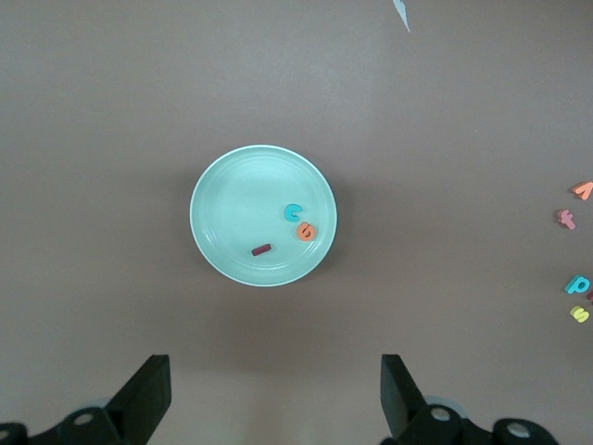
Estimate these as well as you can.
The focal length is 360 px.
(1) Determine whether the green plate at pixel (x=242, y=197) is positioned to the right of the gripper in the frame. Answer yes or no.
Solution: No.
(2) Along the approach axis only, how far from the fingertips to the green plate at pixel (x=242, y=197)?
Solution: 341 mm.
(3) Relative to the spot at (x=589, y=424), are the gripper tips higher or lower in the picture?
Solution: Higher.
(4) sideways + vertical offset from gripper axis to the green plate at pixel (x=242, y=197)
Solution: Left: 69 mm and up: 74 mm.
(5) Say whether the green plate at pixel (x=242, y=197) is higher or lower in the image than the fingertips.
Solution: Higher.
